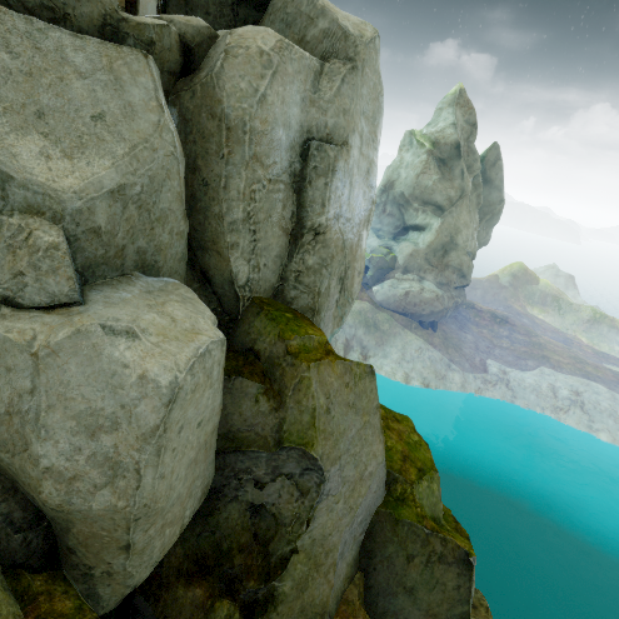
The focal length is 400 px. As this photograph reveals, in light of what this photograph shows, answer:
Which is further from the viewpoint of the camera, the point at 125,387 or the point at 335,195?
the point at 335,195

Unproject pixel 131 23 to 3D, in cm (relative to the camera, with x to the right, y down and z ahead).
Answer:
(-370, -592, 845)

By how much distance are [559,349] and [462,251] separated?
19514 mm

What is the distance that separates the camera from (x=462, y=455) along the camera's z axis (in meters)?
39.3

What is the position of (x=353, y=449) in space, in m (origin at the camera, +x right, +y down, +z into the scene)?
(1.19, 3.88, 10.93)

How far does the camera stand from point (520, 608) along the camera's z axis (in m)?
33.4

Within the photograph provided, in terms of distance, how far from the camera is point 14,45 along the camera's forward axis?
6.66 meters

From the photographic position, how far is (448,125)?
55415 mm

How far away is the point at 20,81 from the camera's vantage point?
22.0ft

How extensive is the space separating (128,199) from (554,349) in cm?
6089

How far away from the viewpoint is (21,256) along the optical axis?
609cm

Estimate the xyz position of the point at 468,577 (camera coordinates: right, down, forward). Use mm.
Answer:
(4832, 8192, 12052)

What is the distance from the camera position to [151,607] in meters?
8.73

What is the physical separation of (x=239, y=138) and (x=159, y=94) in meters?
1.99

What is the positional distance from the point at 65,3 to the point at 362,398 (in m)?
10.7

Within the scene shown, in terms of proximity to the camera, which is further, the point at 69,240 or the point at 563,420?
the point at 563,420

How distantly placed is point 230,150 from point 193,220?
207 cm

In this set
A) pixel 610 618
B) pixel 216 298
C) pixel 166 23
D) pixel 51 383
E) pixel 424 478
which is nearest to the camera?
pixel 51 383

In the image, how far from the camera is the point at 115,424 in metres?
6.01

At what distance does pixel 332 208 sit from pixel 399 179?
163 ft

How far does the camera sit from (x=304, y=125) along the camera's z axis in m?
11.5

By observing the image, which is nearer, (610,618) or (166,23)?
(166,23)

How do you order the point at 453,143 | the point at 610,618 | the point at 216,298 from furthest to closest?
the point at 453,143 > the point at 610,618 > the point at 216,298
